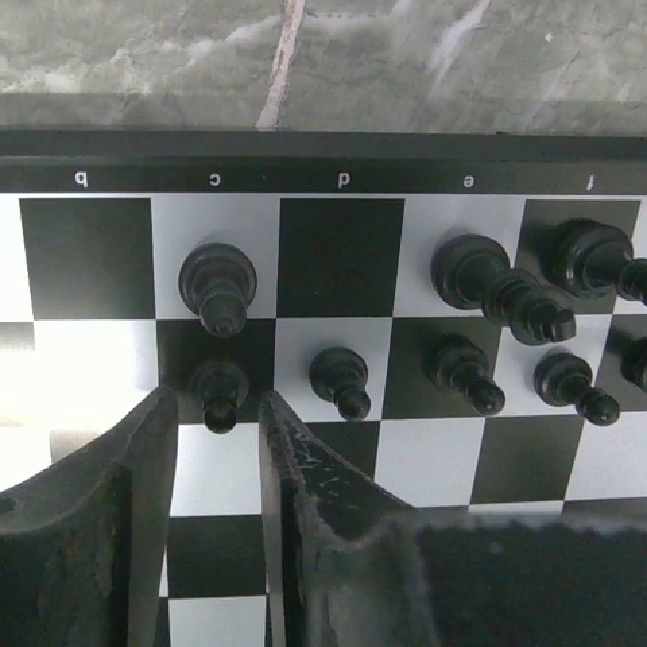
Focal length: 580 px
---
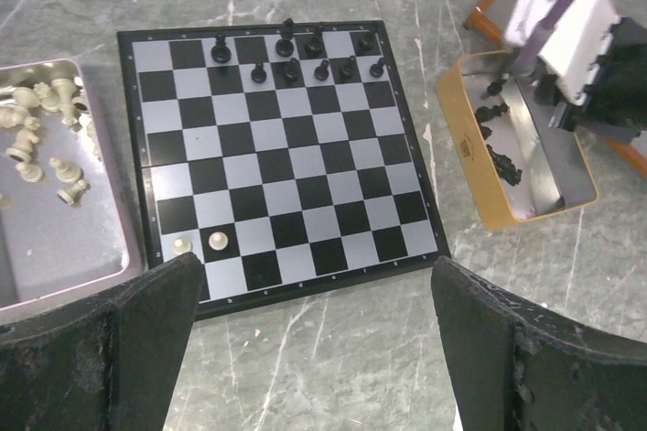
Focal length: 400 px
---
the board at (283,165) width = 278 mm
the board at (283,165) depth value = 383 mm
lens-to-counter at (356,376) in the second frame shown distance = 368 mm
